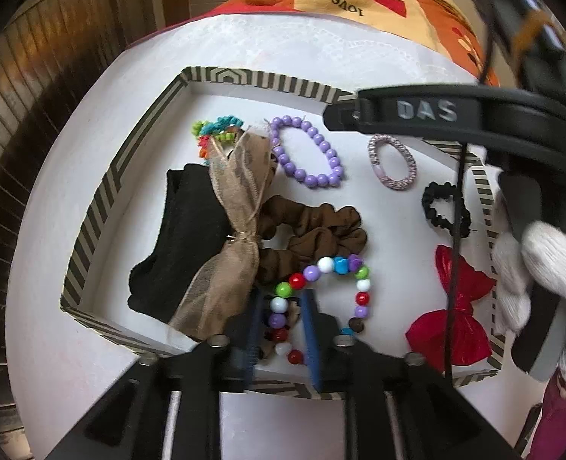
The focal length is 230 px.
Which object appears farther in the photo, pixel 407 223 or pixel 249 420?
pixel 407 223

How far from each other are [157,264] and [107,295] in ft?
0.21

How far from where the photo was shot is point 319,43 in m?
0.21

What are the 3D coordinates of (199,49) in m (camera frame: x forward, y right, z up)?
(0.197, -0.097, 0.210)

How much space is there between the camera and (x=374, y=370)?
2.44 inches

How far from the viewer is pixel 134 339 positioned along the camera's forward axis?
108 millimetres

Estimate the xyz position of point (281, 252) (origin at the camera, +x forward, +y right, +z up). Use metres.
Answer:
(0.127, -0.001, -0.012)

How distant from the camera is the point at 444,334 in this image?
127 millimetres

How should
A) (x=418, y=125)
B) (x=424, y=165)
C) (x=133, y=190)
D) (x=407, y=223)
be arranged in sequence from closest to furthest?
(x=418, y=125), (x=133, y=190), (x=407, y=223), (x=424, y=165)

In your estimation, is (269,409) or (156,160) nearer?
(269,409)

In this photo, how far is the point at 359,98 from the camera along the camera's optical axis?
0.08 meters

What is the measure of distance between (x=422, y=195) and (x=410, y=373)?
0.563 ft

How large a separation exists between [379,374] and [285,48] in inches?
11.45

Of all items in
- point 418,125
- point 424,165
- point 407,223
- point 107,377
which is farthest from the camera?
point 424,165

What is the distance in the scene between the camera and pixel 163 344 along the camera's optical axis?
0.390 feet

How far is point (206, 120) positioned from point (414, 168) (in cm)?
19.9

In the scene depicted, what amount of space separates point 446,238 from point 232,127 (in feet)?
0.69

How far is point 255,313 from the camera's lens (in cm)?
9.9

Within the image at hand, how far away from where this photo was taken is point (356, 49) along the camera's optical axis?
8.29 inches

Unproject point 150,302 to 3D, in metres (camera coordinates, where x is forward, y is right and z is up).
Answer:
(0.101, -0.067, -0.036)

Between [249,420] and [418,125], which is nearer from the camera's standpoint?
[418,125]

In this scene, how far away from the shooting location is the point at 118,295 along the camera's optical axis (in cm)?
12.4

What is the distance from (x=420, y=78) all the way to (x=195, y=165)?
0.29 m
